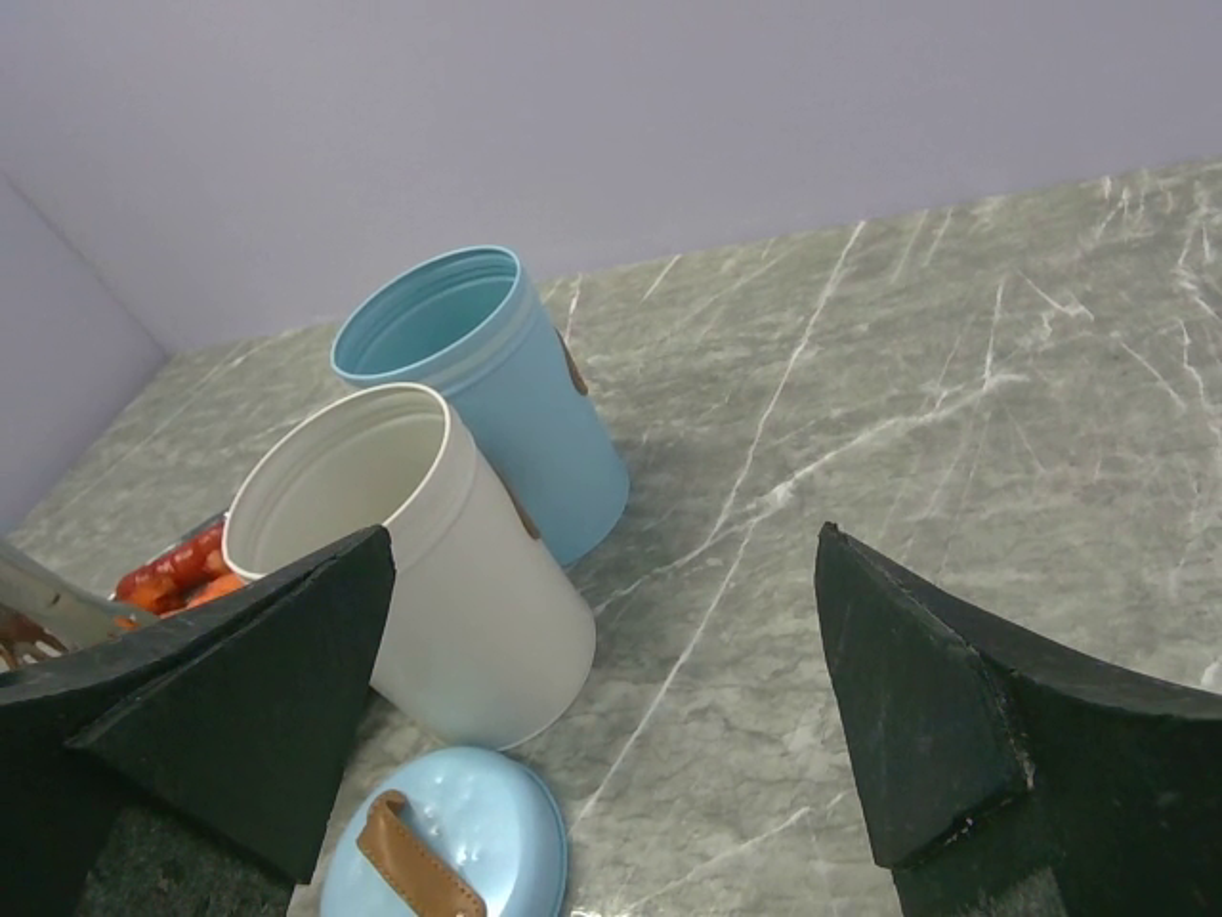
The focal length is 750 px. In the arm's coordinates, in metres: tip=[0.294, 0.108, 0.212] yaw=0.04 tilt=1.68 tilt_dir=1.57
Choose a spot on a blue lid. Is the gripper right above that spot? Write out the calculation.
Blue lid: pixel (478, 807)
Where the gripper would land: (809, 878)
Error right in the picture ~ -0.131 m
Error up in the picture ~ 0.032 m
Picture right, in the arm's axes = (cos(yaw), sin(yaw)) = (cos(0.04), sin(0.04)) = (0.999, 0.040)
Picture up, in the arm's axes = (-sin(yaw), cos(yaw)) = (-0.040, 0.999)
Move = error right * picture right + error up * picture up = -0.131 * (0.999, 0.040) + 0.032 * (-0.040, 0.999) = (-0.132, 0.027) m
Goal = tip + move = (0.294, 0.108) + (-0.132, 0.027) = (0.162, 0.135) m
Length of the move = sqrt((-0.132)**2 + 0.027**2) = 0.135 m
Lined up (within 0.02 m)? 0.135 >= 0.02, so no
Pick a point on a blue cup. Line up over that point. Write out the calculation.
Blue cup: pixel (499, 354)
Where the gripper would land: (809, 878)
Error right in the picture ~ -0.086 m
Error up in the picture ~ 0.197 m
Picture right, in the arm's axes = (cos(yaw), sin(yaw)) = (cos(0.04), sin(0.04)) = (0.999, 0.040)
Picture up, in the arm's axes = (-sin(yaw), cos(yaw)) = (-0.040, 0.999)
Move = error right * picture right + error up * picture up = -0.086 * (0.999, 0.040) + 0.197 * (-0.040, 0.999) = (-0.094, 0.193) m
Goal = tip + move = (0.294, 0.108) + (-0.094, 0.193) = (0.200, 0.301) m
Length of the move = sqrt((-0.094)**2 + 0.193**2) = 0.215 m
Lined up to begin with (within 0.02 m)? 0.215 >= 0.02, so no
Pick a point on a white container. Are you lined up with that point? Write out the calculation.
White container: pixel (485, 654)
Where the gripper would land: (809, 878)
Error right in the picture ~ -0.114 m
Error up in the picture ~ 0.082 m
Picture right, in the arm's axes = (cos(yaw), sin(yaw)) = (cos(0.04), sin(0.04)) = (0.999, 0.040)
Picture up, in the arm's axes = (-sin(yaw), cos(yaw)) = (-0.040, 0.999)
Move = error right * picture right + error up * picture up = -0.114 * (0.999, 0.040) + 0.082 * (-0.040, 0.999) = (-0.117, 0.077) m
Goal = tip + move = (0.294, 0.108) + (-0.117, 0.077) = (0.177, 0.185) m
Length of the move = sqrt((-0.117)**2 + 0.077**2) = 0.140 m
Lined up (within 0.02 m)? 0.140 >= 0.02, so no
